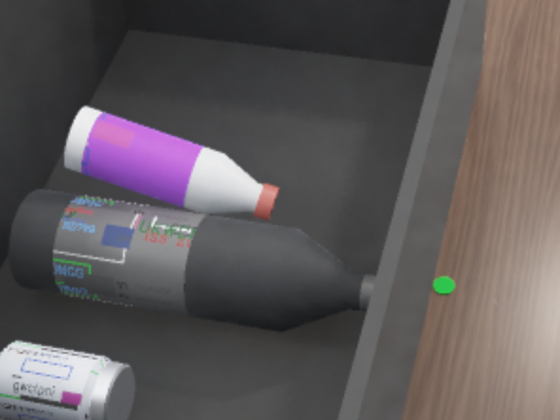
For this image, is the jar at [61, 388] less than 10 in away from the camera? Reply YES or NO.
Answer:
NO
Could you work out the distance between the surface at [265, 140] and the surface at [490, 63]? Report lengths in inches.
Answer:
10.0
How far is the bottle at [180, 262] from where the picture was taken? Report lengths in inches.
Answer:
32.8
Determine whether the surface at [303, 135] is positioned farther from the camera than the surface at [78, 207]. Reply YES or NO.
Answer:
YES
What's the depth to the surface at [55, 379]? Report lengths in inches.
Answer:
31.3
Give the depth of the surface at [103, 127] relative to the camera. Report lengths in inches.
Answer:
34.1
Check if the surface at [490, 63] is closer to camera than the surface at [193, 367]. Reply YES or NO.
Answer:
NO
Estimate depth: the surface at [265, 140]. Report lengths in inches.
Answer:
40.4
